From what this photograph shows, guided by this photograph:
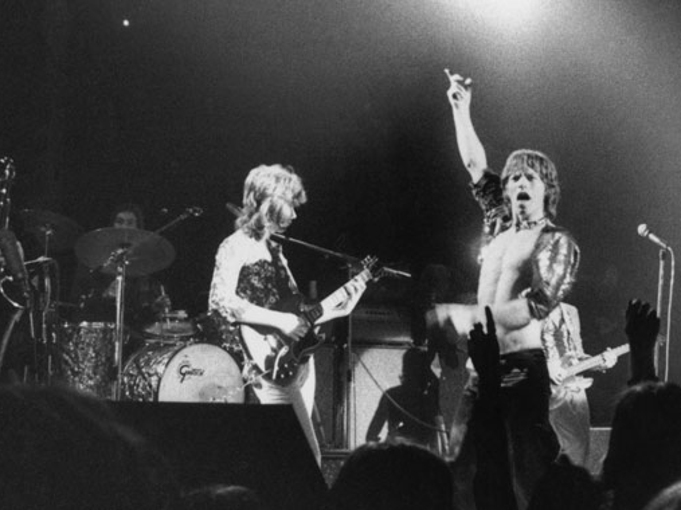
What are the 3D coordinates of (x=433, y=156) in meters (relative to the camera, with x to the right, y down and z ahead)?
(1.03, -1.10, 10.93)

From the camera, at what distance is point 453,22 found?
10234mm

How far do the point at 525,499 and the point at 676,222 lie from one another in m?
6.48

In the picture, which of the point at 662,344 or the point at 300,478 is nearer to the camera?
the point at 300,478

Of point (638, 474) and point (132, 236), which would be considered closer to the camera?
point (638, 474)

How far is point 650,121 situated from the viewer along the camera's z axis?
989 cm

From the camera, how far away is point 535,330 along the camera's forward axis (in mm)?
4697

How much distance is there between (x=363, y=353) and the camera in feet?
29.2

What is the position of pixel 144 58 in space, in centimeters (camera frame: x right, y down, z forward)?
(-202, -203, 1005)

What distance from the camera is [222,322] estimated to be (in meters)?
8.25

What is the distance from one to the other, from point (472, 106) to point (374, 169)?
1.26 metres

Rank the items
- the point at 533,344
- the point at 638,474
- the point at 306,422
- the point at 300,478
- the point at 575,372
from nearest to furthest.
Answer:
the point at 638,474 → the point at 300,478 → the point at 533,344 → the point at 306,422 → the point at 575,372

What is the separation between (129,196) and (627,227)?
5.20 meters

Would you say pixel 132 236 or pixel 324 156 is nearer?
pixel 132 236

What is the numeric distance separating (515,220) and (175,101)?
19.6 feet

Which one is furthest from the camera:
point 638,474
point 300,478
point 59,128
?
point 59,128

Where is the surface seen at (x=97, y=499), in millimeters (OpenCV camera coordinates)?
(-621, 627, 2491)

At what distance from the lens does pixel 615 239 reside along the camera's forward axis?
10426 mm

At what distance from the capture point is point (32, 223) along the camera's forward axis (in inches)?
321

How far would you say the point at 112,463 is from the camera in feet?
8.26

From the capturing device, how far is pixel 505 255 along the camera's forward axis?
4.94 meters

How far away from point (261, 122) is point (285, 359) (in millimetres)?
4722

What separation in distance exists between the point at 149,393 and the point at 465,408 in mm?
4024
